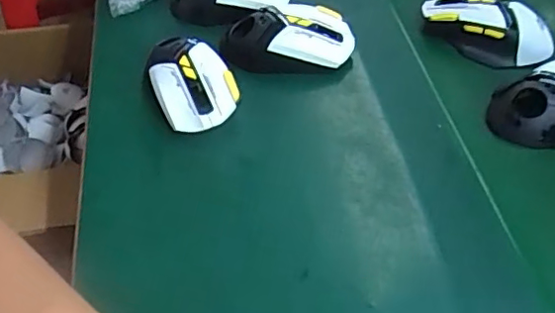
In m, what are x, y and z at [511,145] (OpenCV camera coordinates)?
(0.189, -0.010, 0.465)

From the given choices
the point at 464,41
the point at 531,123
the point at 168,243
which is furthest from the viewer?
the point at 464,41

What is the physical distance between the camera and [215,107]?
45.7cm

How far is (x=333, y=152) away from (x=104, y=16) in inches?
11.01

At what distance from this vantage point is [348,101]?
482 mm

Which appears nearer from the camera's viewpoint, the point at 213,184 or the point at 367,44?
the point at 213,184

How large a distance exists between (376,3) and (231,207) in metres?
0.284

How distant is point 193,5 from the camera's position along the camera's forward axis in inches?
21.81

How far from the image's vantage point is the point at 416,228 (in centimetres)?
40.9

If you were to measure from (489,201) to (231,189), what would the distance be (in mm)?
187

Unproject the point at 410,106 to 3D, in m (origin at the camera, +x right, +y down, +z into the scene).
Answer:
(0.108, -0.041, 0.467)

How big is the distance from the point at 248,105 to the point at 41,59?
0.732m

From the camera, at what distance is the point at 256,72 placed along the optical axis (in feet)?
1.680

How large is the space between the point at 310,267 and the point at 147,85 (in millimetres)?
210

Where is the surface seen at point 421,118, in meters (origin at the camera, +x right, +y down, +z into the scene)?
(0.115, -0.031, 0.458)

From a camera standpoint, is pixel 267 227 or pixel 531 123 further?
pixel 531 123

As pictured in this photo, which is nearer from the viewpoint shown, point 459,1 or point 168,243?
point 168,243

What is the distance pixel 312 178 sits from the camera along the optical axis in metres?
0.436

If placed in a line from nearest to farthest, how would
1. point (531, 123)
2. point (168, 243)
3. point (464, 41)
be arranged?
point (168, 243) < point (531, 123) < point (464, 41)

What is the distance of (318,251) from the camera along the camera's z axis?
39.9 centimetres

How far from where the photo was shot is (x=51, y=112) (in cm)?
102.9

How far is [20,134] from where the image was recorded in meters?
0.987

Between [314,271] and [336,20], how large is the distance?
0.776 ft
